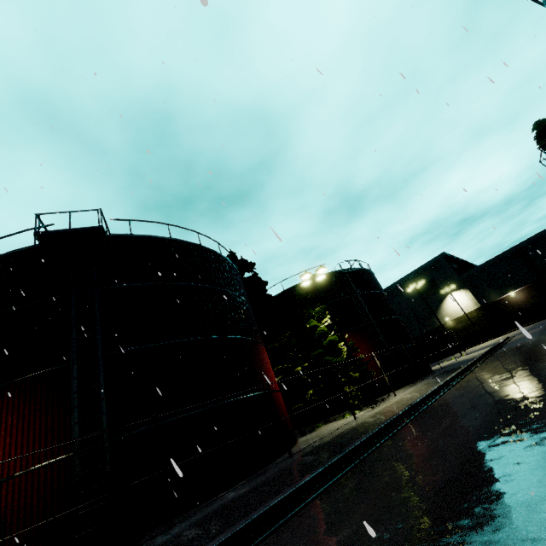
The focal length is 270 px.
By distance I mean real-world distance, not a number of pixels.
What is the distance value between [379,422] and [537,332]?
22.3 m

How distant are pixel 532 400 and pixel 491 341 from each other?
4523cm

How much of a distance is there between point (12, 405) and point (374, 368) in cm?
2346

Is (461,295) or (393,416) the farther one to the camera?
(461,295)

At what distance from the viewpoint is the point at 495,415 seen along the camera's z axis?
258 inches

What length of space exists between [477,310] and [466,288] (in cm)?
394

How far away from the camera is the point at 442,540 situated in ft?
9.92

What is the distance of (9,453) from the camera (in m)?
9.02

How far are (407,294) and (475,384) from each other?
45.9 m

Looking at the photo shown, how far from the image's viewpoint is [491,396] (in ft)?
27.8

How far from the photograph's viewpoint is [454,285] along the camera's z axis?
47.3 metres

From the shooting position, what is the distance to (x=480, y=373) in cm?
1416

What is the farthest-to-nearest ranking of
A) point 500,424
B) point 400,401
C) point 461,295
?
1. point 461,295
2. point 400,401
3. point 500,424

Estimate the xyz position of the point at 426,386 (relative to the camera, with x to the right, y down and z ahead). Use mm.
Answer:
(10268, 7537, 18203)

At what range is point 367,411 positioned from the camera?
16.0 metres

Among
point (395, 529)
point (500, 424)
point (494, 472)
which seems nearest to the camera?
point (395, 529)

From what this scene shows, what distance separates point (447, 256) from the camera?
49688 mm

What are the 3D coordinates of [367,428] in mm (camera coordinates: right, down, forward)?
(4182, 6906, 12109)

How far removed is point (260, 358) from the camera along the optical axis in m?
16.3

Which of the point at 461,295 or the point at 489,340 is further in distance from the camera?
the point at 461,295

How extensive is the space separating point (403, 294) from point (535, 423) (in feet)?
176

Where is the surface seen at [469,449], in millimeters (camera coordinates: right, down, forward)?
(3728, 3340, 5176)

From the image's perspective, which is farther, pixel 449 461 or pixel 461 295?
pixel 461 295
